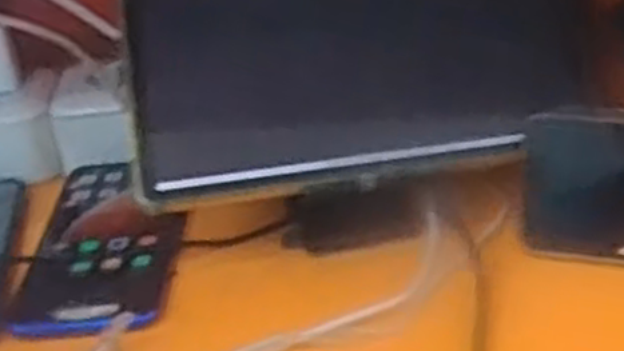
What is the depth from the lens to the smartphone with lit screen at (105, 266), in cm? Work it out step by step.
Opposite edges: (127, 164), (50, 338)
Physical size across the line of sight ≈ 10.9 cm
Apparent size = √((127 − 50)² + (338 − 164)²) = 190 px
Focal length ≈ 990 px
Depth = focal length × physical size ÷ apparent size = 990 × 10.9 ÷ 190 = 56.8 cm
